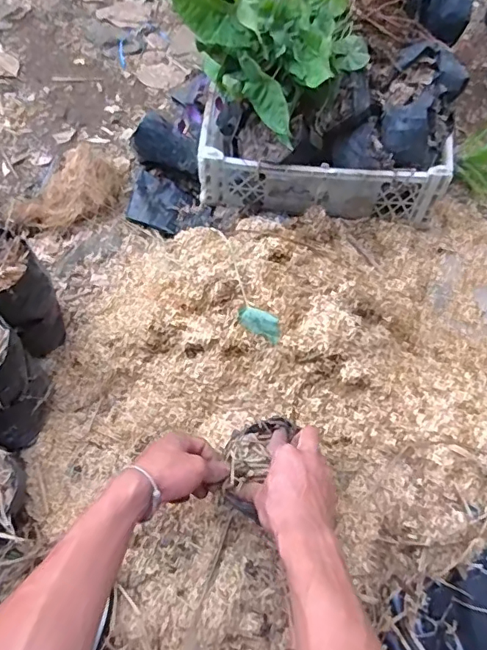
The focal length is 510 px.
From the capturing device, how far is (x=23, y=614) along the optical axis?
354mm

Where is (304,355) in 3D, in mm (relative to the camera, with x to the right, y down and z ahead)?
(79, 40, 659)

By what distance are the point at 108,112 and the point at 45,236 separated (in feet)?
1.05

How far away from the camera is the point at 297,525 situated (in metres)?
0.47

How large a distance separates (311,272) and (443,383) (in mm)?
237

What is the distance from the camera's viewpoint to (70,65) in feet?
3.47

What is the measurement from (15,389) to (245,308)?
0.30 metres

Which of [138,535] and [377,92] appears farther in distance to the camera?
[377,92]

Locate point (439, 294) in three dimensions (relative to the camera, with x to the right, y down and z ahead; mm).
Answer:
(321, -51, 832)

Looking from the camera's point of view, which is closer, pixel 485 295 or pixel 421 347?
pixel 421 347

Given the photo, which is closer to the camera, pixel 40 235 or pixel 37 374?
pixel 37 374

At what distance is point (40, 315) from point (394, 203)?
56.6cm

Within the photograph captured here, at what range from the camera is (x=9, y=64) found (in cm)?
103.6

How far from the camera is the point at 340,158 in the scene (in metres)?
0.79

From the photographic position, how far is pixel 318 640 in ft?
1.26

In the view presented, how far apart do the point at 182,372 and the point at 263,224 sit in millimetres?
268

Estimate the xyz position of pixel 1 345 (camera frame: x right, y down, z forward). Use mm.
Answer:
(-266, 23, 562)

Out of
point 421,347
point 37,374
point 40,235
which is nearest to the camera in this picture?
point 37,374

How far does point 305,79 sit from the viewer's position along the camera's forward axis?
700 mm

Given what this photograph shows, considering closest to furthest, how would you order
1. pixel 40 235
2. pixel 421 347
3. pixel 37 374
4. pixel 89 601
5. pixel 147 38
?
1. pixel 89 601
2. pixel 37 374
3. pixel 421 347
4. pixel 40 235
5. pixel 147 38

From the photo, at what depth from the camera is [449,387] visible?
0.70m

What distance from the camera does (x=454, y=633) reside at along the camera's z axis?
1.805 feet

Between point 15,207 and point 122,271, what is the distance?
22.1cm
